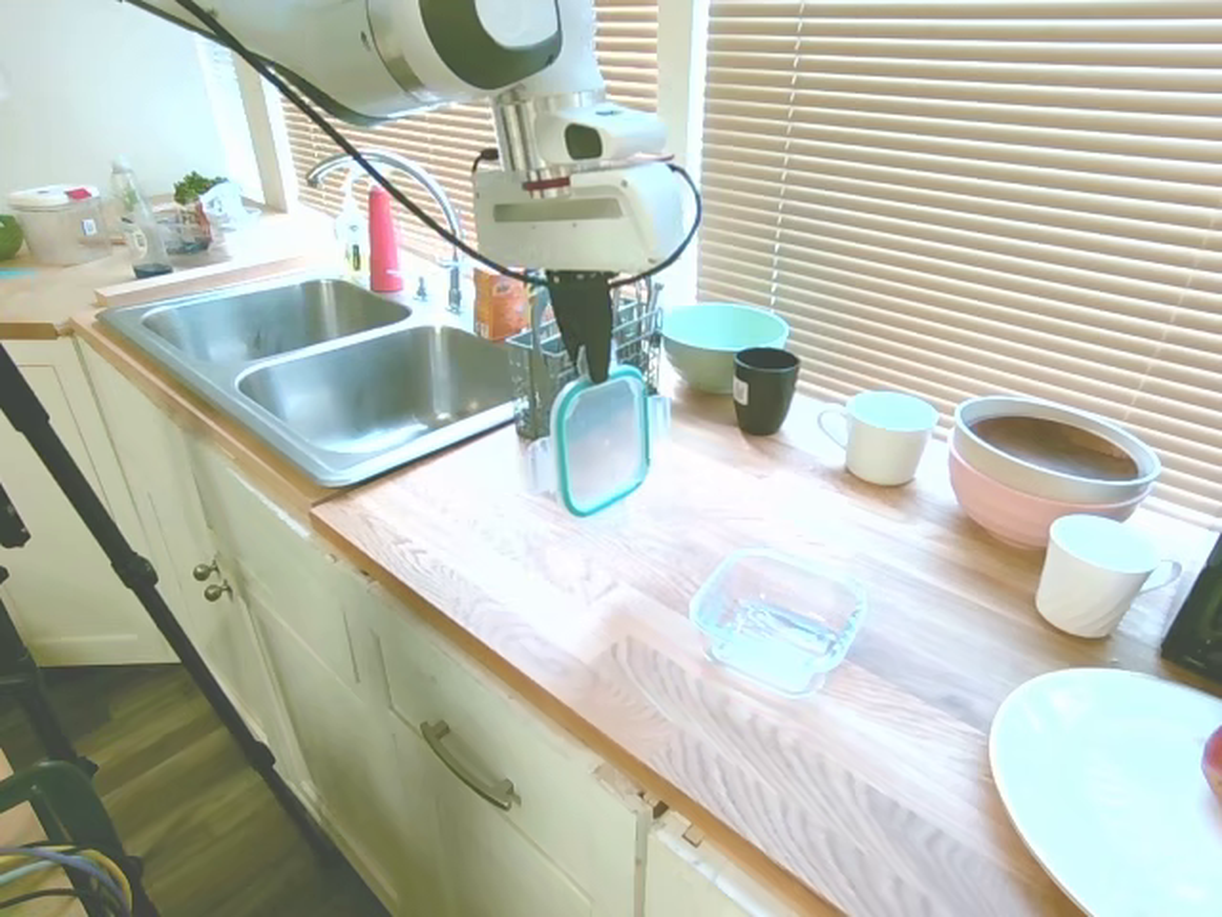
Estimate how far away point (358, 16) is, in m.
0.454
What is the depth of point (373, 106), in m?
0.507
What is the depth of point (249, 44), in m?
0.460
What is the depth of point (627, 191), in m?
0.517
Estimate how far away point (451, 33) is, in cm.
43.1
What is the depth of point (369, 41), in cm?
45.7
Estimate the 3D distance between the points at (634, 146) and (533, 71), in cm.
8.0
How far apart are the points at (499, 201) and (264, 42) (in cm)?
20.2
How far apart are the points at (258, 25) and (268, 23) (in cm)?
0.7
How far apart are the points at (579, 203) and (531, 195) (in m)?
0.051
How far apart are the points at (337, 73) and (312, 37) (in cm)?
2.4
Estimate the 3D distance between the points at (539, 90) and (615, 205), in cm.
9.1
